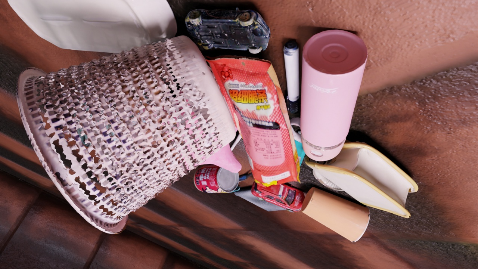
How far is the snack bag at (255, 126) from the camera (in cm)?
48.7
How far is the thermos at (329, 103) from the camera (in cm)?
43.4
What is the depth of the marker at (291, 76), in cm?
44.7
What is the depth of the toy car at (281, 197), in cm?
75.7
